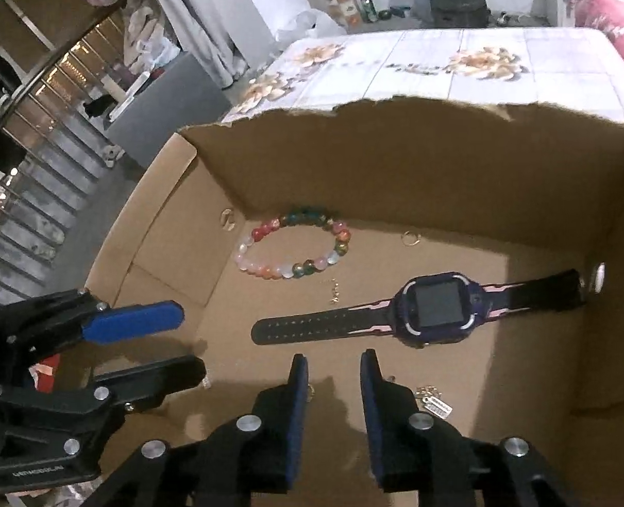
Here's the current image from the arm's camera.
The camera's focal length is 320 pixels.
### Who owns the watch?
Can't tell from the photo.

### Can you tell how far the spot at pixel (x=453, y=306) is from the camera (inches)? Return JSON.
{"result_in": 6.7}

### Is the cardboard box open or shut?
Open

### i need the depth for the spot at pixel (x=349, y=446)
I need it in inches. Return JSON.
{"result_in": 6.5}

### Camera-to-dark smartwatch located at (x=438, y=308) range (inches)? Return JSON.
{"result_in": 6.8}

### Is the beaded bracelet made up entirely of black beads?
No, its beads are a mix of colours, including red, pink, white and green.

